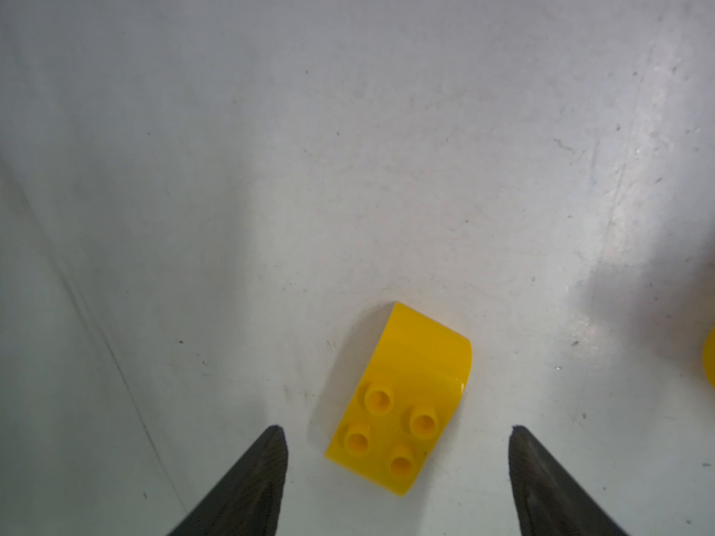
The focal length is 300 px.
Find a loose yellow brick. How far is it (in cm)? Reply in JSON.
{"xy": [401, 404], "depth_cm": 9.5}
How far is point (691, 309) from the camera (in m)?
0.103
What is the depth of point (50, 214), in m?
0.112
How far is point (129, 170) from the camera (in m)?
0.107
